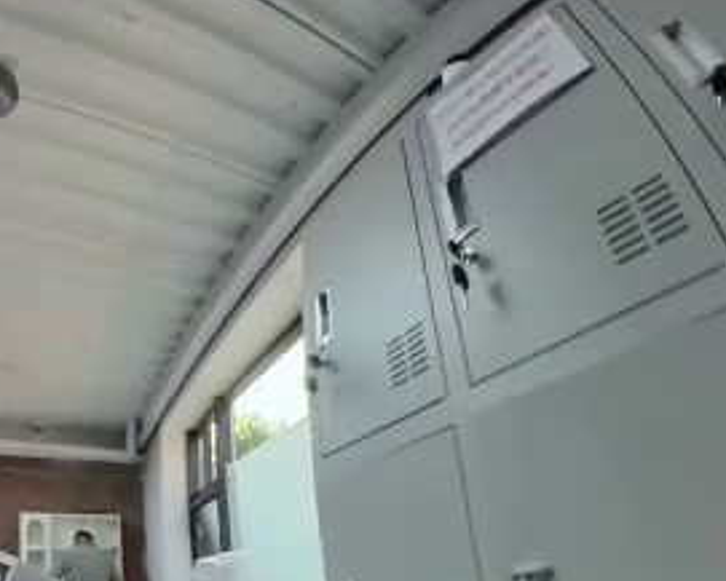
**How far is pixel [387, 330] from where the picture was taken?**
20.5 in

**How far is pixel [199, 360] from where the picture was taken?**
117.1 in

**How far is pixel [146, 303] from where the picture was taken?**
107.8 in

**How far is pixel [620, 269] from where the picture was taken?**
11.6 in

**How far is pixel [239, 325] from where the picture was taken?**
97.9 in

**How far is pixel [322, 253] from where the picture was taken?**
29.1 in

